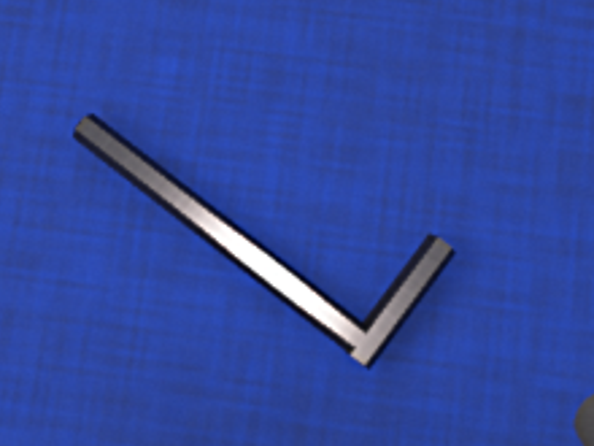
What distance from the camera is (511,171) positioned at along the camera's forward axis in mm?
175

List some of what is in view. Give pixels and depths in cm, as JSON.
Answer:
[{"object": "hex key", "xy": [263, 260], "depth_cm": 16.5}]

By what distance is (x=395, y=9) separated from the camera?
17.8 centimetres

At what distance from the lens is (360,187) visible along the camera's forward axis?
173 millimetres

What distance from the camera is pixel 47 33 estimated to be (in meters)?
0.174
